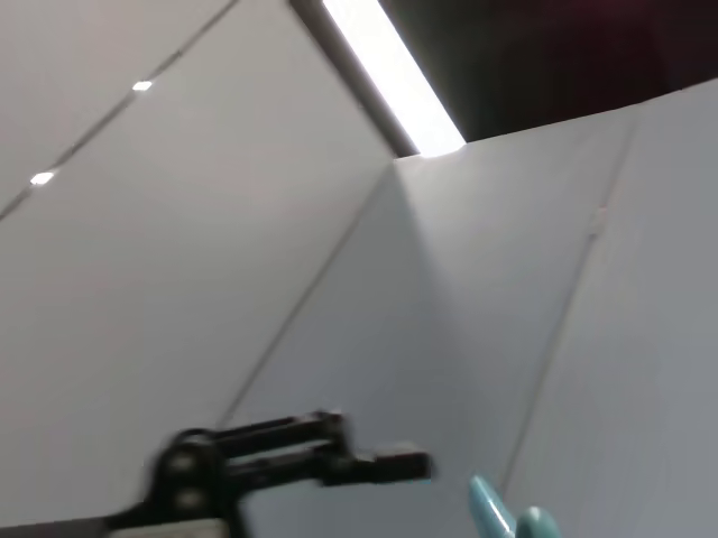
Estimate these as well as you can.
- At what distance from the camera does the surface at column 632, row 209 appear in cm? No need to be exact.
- 78 centimetres
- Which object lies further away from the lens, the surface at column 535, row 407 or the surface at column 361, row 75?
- the surface at column 361, row 75
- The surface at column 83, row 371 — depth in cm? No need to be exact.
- 82 centimetres
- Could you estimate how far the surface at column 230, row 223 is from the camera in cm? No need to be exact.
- 99 centimetres
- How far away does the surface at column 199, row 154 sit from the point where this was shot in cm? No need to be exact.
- 96 centimetres
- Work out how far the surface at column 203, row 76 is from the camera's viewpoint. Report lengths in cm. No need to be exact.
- 98 centimetres
